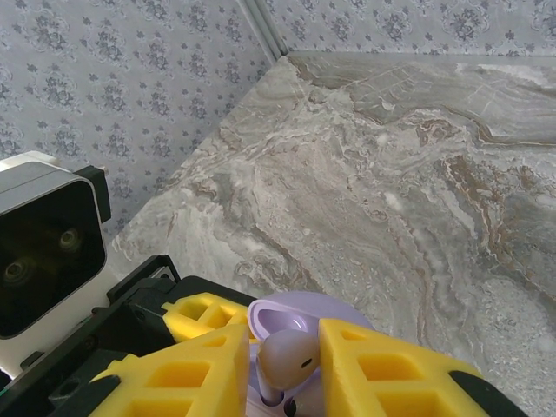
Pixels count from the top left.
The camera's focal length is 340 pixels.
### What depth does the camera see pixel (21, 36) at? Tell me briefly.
Depth: 50.7 cm.

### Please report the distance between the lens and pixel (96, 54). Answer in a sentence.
Pixel (96, 54) sits about 57.8 cm away.

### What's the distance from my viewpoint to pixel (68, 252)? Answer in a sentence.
Pixel (68, 252) sits about 11.5 cm away.

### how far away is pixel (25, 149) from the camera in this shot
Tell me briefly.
Approximately 55.4 cm.

